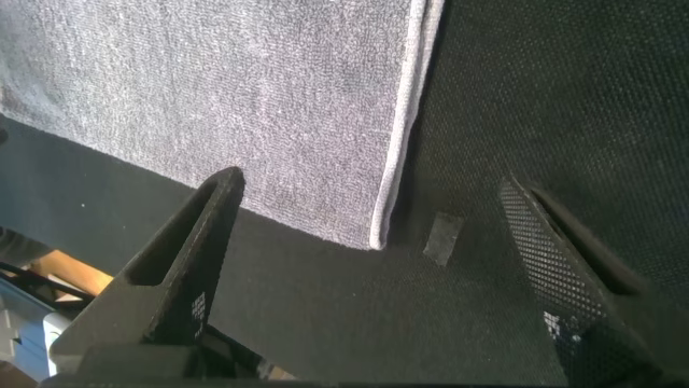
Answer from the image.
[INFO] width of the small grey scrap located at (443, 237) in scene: 13 millimeters
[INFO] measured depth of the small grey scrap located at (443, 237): 188 millimeters
